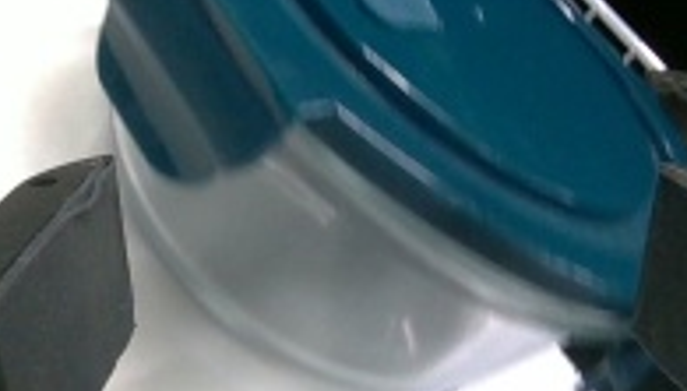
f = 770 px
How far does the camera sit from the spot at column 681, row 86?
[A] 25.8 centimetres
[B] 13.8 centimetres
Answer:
[A] 25.8 centimetres
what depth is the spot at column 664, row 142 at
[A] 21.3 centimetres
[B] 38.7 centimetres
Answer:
[A] 21.3 centimetres
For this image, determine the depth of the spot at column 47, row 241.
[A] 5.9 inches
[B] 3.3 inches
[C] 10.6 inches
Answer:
[B] 3.3 inches
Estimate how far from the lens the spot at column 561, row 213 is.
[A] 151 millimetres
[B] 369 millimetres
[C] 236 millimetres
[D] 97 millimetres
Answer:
[A] 151 millimetres
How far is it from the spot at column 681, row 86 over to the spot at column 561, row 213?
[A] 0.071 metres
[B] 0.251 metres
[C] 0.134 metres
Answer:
[C] 0.134 metres
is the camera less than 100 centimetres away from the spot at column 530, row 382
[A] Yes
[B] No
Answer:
[A] Yes
